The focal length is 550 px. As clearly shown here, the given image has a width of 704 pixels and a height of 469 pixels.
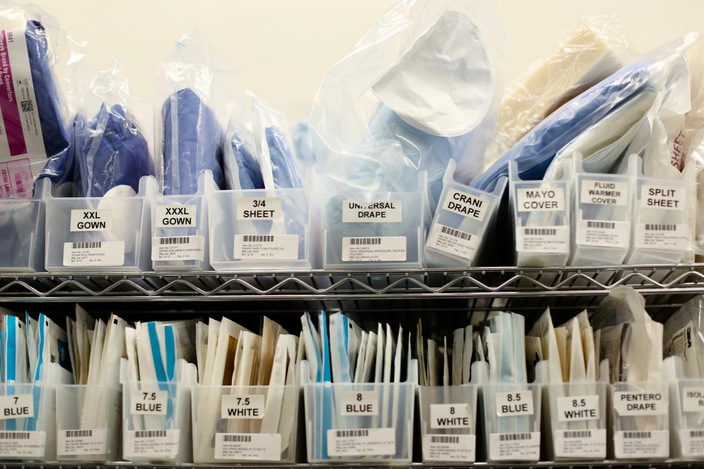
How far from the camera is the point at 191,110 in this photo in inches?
39.2

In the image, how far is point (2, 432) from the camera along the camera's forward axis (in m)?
0.88

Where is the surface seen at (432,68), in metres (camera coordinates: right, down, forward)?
(0.14, -0.29, 0.96)

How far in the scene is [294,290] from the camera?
3.28 feet

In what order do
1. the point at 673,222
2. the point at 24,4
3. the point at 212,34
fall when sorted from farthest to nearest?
1. the point at 212,34
2. the point at 24,4
3. the point at 673,222

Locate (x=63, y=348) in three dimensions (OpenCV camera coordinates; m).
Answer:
(-0.52, 0.21, 0.99)

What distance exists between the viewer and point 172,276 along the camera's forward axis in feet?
3.03

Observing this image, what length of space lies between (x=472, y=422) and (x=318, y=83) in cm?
109

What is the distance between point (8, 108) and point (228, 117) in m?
0.38

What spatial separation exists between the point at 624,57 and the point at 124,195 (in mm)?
997

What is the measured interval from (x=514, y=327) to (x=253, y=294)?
0.44m

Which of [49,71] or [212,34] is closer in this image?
[49,71]

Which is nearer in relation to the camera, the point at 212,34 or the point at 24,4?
the point at 24,4

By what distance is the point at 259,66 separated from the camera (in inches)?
63.3

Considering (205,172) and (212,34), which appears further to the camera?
(212,34)

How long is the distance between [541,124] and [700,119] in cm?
37

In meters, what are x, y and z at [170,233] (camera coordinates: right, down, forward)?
(-0.31, 0.00, 0.92)

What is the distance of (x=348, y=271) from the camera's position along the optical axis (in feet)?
2.98

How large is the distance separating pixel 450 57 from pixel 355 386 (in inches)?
23.2

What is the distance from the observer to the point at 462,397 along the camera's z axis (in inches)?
34.1

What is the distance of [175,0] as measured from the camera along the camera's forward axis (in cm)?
166

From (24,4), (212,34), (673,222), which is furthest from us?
(212,34)

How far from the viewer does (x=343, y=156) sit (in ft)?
3.06
